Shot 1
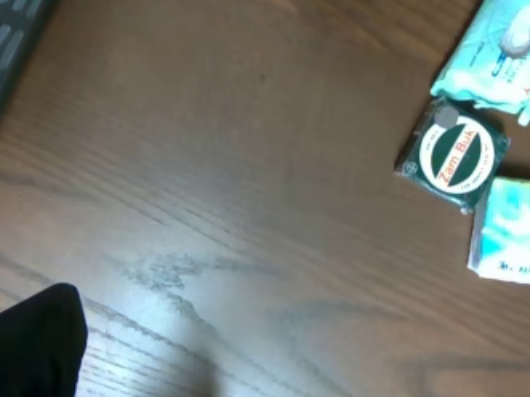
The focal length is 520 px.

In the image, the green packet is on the right.
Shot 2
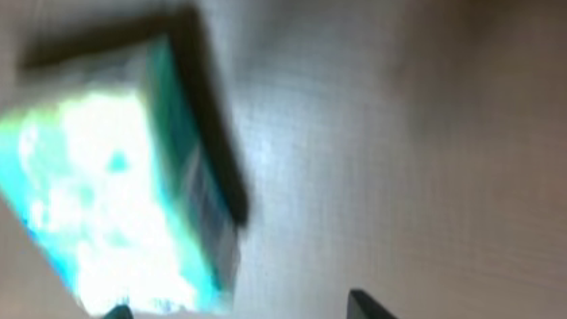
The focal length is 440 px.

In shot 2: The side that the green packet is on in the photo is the left.
